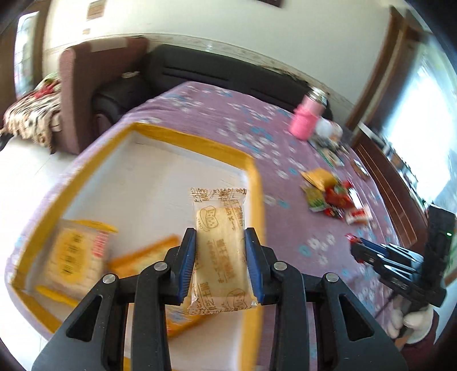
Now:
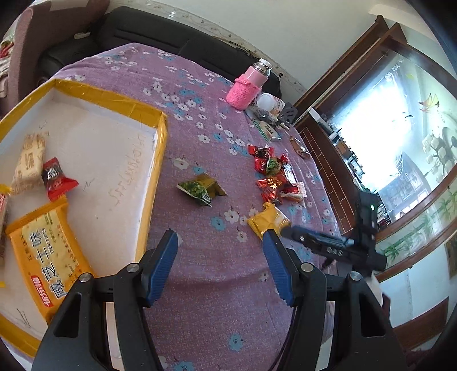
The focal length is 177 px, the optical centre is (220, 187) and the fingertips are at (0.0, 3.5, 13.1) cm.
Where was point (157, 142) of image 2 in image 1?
[250, 183]
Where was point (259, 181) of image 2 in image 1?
[332, 209]
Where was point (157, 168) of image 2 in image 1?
[256, 207]
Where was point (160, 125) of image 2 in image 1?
[249, 167]
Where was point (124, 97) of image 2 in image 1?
[207, 140]
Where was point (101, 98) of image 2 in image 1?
[186, 141]
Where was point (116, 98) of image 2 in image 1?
[201, 141]
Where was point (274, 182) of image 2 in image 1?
[344, 208]
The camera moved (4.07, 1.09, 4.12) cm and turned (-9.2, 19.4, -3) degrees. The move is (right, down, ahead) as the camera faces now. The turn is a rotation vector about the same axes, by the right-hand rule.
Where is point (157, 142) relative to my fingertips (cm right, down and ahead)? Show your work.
In image 1: (250, 183)
Lens distortion: too large to triangulate
Depth by eye ≈ 21.8 cm
Right of the camera ≈ -8.2 cm
Down from the camera ≈ -6.0 cm
Offset = (right, down, depth) − fingertips = (-8.2, -6.0, 21.8) − (0.0, 3.5, 13.1) = (-8.2, -9.5, 8.7) cm
Would the fingertips close on that exact spot? no
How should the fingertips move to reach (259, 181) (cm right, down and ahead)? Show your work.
In image 1: (332, 209)
Lens distortion: too large to triangulate
Depth by eye ≈ 33.8 cm
Right of the camera ≈ 7.6 cm
Down from the camera ≈ -1.2 cm
Offset = (right, down, depth) − fingertips = (7.6, -1.2, 33.8) − (0.0, 3.5, 13.1) = (7.6, -4.7, 20.7) cm
Would the fingertips close on that exact spot? no
